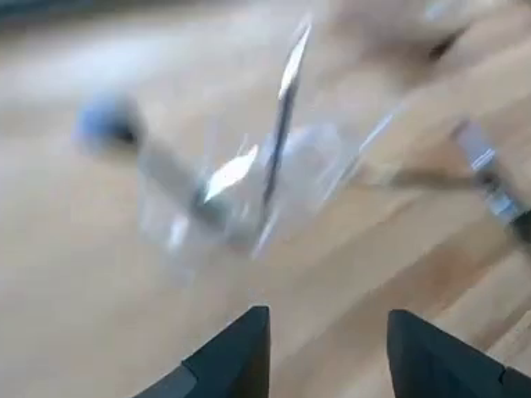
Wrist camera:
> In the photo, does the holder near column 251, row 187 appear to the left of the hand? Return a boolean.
true
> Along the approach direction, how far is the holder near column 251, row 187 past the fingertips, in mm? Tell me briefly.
About 248 millimeters, forward only.
